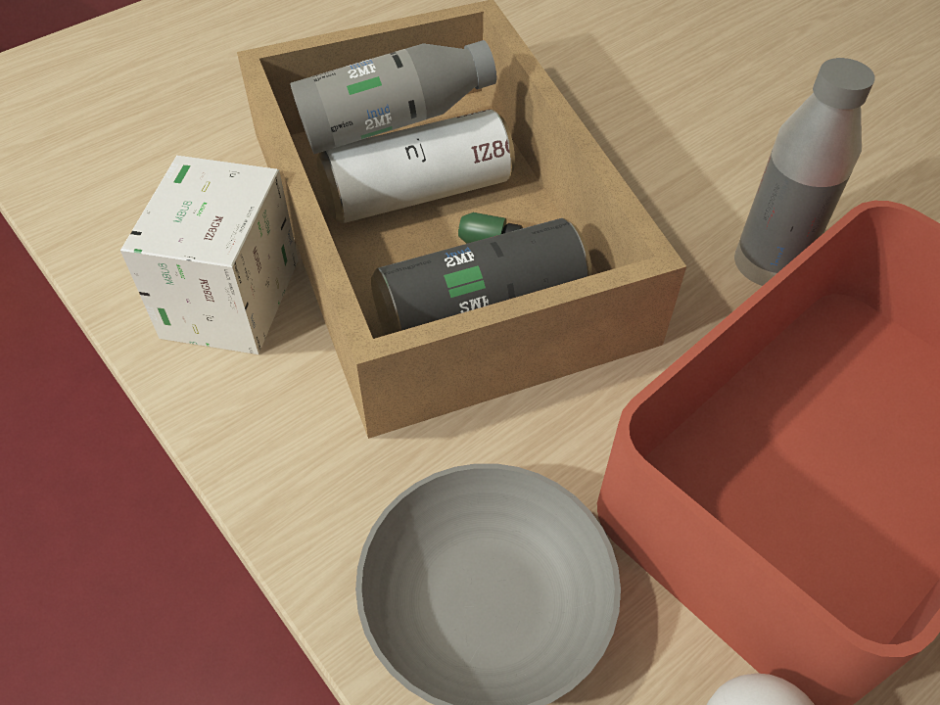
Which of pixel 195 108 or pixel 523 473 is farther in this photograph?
pixel 195 108

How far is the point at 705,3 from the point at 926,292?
1.298 ft

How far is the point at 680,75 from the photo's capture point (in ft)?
2.447

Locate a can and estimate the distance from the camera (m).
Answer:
(479, 274), 0.535 m

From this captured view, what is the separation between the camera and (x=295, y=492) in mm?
503

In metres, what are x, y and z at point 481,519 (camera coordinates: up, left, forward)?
(-0.092, -0.006, 0.484)

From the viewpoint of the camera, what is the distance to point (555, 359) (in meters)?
0.535

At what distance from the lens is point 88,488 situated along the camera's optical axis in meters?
1.429

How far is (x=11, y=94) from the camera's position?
72.1cm

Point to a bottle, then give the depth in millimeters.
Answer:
(806,170), 521 millimeters

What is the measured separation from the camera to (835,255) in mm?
548

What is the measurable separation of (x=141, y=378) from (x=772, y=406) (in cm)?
39.2

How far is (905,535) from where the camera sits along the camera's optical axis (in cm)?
48.7

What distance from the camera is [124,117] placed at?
705 millimetres

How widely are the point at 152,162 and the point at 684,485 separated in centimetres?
46.2

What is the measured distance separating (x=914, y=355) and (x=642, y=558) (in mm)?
240

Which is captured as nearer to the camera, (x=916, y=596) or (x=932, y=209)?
(x=916, y=596)

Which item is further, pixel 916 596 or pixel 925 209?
pixel 925 209

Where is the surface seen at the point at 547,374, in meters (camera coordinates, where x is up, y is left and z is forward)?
(-0.014, -0.048, 0.545)
